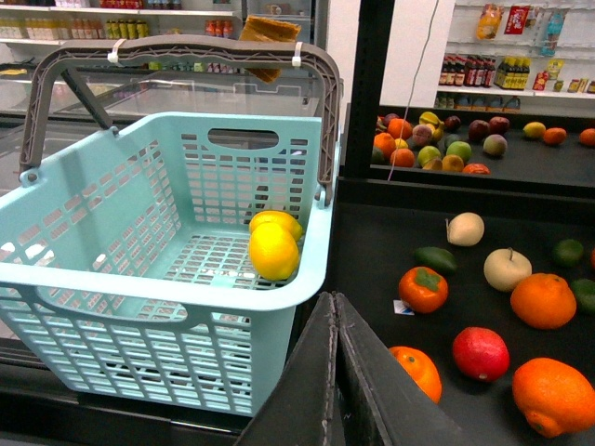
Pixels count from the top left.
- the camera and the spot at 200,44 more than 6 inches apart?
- yes
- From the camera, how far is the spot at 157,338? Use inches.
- around 10.6 inches
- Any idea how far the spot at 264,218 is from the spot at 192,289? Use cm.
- around 31.7 centimeters
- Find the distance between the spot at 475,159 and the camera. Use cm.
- around 132.2 centimeters
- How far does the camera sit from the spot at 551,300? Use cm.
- around 60.9 centimeters
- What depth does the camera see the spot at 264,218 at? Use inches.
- around 20.8 inches
